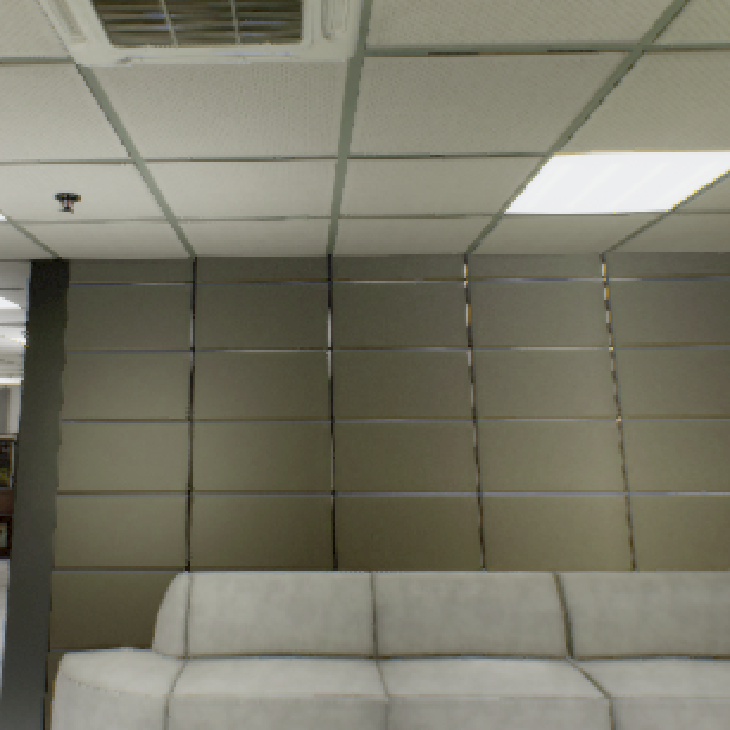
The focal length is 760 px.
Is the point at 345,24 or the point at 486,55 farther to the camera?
the point at 486,55

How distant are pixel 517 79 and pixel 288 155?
3.81 ft

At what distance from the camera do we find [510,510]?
5520 mm

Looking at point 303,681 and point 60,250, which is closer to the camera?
point 303,681

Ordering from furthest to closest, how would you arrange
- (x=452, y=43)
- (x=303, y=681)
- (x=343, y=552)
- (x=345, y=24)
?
1. (x=343, y=552)
2. (x=303, y=681)
3. (x=452, y=43)
4. (x=345, y=24)

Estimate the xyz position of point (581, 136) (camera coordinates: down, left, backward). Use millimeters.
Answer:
(-1052, -969, -3493)

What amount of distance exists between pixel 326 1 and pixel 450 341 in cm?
361

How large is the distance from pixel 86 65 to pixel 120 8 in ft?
1.44

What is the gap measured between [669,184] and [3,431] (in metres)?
16.2

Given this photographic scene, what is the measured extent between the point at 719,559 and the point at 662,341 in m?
1.49

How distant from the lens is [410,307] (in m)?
5.61

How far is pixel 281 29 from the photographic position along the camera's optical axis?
2322mm

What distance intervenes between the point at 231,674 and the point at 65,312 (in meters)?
2.68

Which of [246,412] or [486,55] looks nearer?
[486,55]

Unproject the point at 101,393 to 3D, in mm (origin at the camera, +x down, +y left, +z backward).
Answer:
(193, 1914, -5358)

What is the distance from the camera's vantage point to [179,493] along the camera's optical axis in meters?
5.34

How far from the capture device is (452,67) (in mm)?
2763

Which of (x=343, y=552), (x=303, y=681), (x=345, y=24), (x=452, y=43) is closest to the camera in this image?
(x=345, y=24)

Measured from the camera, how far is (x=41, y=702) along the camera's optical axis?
5.11 m

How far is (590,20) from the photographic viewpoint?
8.17 ft

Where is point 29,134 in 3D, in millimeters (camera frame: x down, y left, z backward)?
(-1029, 1498, -3150)

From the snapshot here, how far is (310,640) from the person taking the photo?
5069mm

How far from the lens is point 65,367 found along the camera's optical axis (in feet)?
17.6
